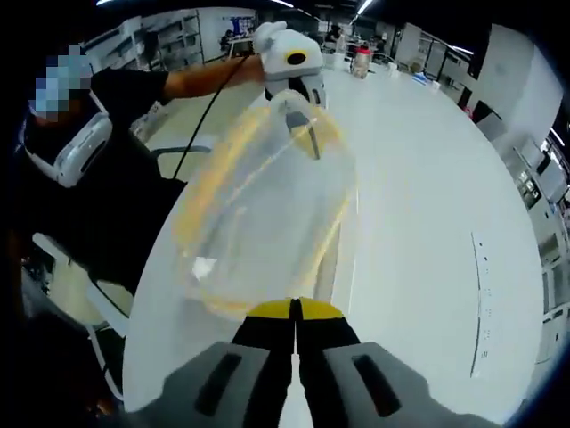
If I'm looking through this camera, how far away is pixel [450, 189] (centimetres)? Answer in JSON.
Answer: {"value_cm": 31.9}
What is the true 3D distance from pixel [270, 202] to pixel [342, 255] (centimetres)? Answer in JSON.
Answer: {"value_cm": 12.7}
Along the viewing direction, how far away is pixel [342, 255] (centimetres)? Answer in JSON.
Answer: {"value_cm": 23.9}
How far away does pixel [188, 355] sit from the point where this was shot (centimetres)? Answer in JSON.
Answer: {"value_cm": 15.8}
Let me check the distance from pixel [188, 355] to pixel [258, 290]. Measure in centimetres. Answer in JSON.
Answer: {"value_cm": 13.4}
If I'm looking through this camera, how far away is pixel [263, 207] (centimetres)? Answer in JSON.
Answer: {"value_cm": 26.9}
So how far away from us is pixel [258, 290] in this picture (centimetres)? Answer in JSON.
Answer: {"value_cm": 21.1}
